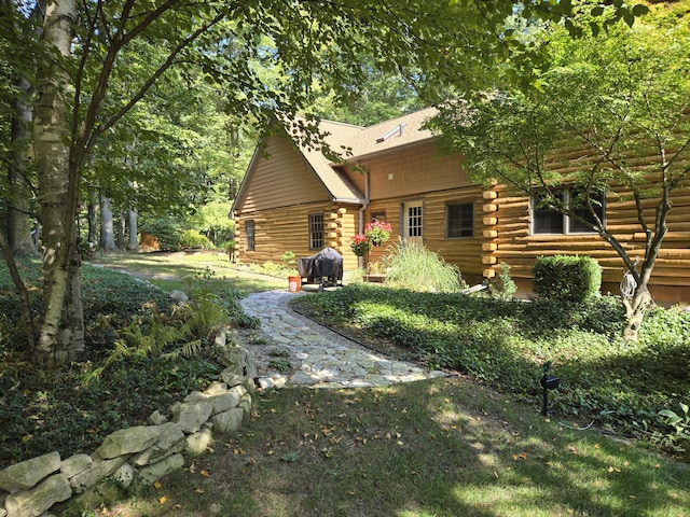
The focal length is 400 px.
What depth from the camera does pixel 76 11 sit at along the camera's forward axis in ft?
12.5

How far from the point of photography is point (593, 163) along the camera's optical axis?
8.13m

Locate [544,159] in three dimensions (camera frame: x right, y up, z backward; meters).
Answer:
(4.06, 2.00, -8.10)

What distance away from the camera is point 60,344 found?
3.56 m

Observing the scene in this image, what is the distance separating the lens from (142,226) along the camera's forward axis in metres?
30.8

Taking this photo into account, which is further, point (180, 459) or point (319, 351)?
point (319, 351)

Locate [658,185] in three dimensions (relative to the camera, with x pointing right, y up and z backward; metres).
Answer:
(5.47, 1.27, -6.97)

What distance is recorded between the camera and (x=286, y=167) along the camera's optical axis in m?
16.4

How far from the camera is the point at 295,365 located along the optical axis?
4910mm

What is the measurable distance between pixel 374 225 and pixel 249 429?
1010cm

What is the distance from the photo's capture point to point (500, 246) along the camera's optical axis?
10.5 metres

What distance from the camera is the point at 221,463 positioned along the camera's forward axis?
283 cm

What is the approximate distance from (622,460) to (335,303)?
5.58 metres

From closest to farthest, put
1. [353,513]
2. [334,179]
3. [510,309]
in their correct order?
[353,513] → [510,309] → [334,179]

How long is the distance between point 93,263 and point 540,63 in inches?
604

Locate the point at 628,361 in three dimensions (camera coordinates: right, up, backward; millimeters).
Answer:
(3920, -1426, -5531)

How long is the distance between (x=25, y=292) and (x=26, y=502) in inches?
77.0

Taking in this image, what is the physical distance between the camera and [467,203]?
11.7m

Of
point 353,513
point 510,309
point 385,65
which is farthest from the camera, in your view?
point 510,309

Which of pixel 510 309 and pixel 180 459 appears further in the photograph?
pixel 510 309

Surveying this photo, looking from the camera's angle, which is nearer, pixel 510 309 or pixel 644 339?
pixel 644 339

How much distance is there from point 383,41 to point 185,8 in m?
1.93

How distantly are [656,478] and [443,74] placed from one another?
368cm
